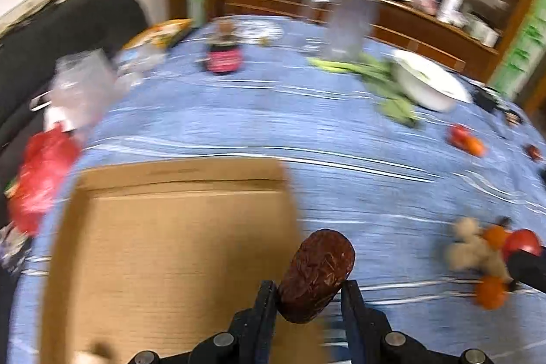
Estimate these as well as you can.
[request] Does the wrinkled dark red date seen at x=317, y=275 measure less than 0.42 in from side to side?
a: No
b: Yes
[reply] a
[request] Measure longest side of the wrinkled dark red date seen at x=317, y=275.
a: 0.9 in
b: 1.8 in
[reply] b
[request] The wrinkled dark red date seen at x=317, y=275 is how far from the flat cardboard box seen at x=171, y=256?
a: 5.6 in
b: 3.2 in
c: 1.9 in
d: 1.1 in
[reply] a
